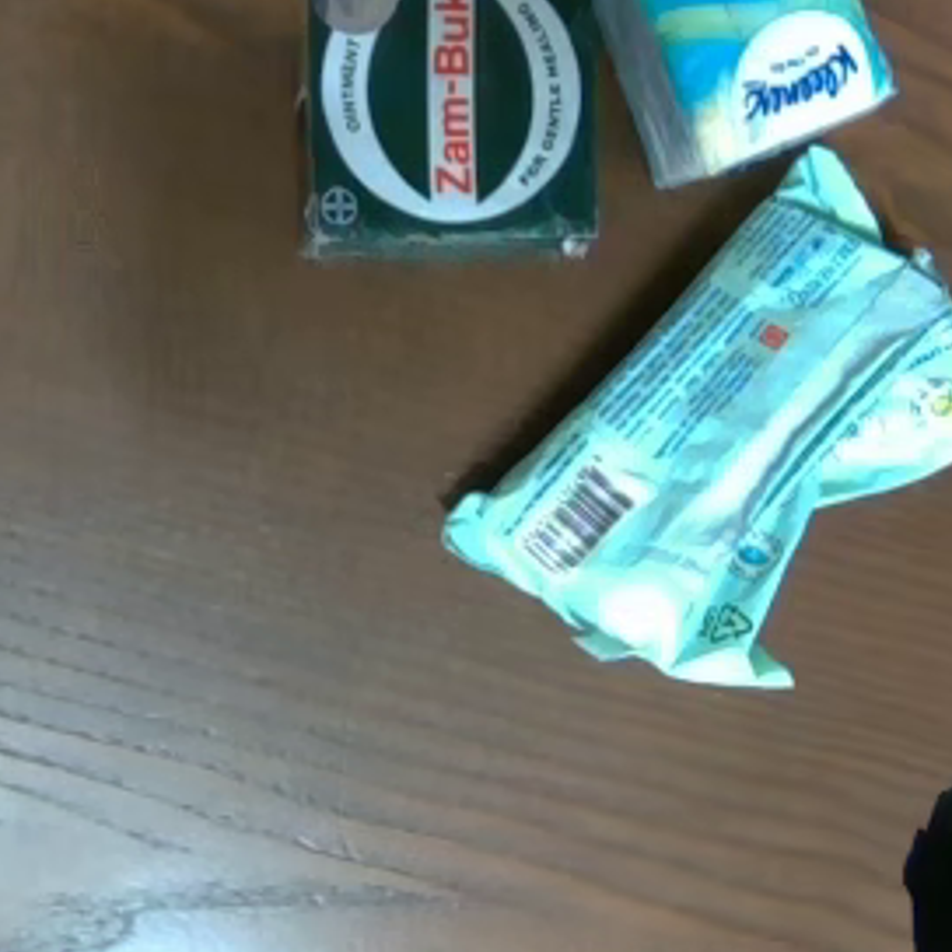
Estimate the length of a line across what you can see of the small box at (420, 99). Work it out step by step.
True size ≈ 6.2 cm
Edges: (302, 99), (593, 99)
Size in pixels = 593 - 302 = 291 px
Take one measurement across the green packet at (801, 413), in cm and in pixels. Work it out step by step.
True size ≈ 10.8 cm
Edges: (581, 639), (936, 276)
Size in pixels = √((936 - 581)² + (639 - 276)²) = 508 px
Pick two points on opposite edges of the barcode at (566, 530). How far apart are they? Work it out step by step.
True size ≈ 2.3 cm
Edges: (537, 562), (611, 483)
Size in pixels = √((611 - 537)² + (562 - 483)²) = 108 px
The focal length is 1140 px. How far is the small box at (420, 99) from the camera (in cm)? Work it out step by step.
Depth = focal length · true size / size in pixels = 1140 · 6.2 / 291 = 24.3 cm
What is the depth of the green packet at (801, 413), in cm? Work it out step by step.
Depth = focal length · true size / size in pixels = 1140 · 10.8 / 508 = 24.2 cm
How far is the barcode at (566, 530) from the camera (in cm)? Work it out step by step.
Depth = focal length · true size / size in pixels = 1140 · 2.3 / 108 = 24.3 cm
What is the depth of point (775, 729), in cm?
27.9
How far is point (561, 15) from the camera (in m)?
0.241
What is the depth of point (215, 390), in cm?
25.8
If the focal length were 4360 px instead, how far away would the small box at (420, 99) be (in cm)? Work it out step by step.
Depth = focal length · true size / size in pixels = 4360 · 6.2 / 291 = 92.9 cm
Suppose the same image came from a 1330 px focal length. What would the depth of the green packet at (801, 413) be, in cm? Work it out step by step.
Depth = focal length · true size / size in pixels = 1330 · 10.8 / 508 = 28.3 cm
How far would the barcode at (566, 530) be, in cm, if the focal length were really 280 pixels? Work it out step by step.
Depth = focal length · true size / size in pixels = 280 · 2.3 / 108 = 6.0 cm
